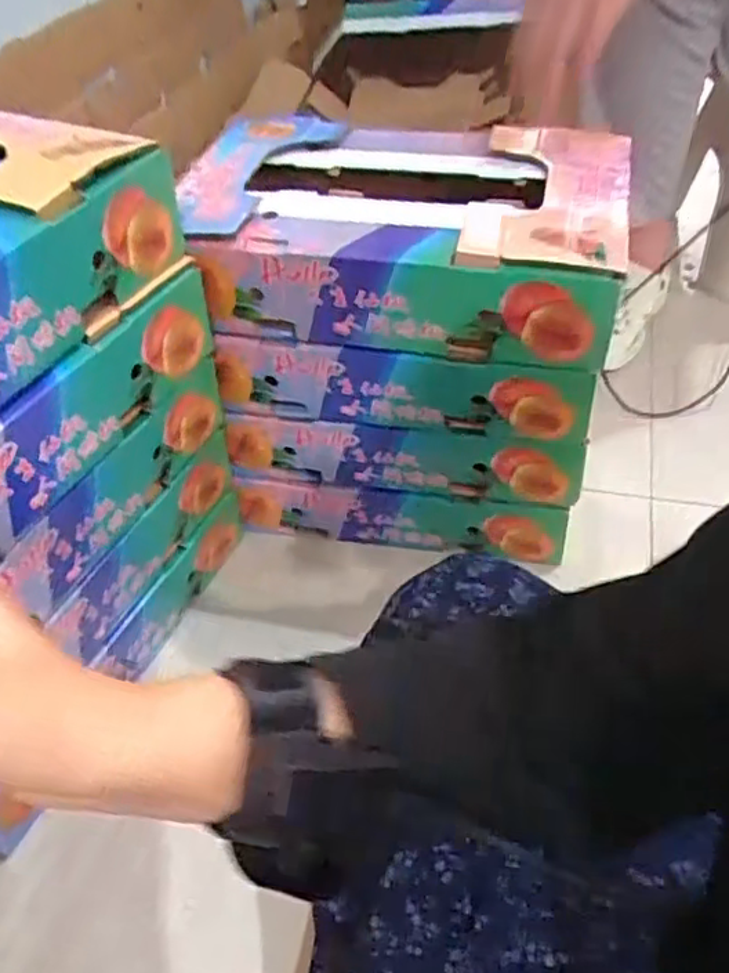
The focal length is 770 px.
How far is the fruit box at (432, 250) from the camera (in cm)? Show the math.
Edge pixels: (183, 224), (626, 253)
True size ≈ 40.9 cm
Size in the image = √((626 - 183)² + (253 - 224)²) = 444 px
Depth = focal length × true size / size in the image = 770 × 40.9 / 444 = 70.9 cm
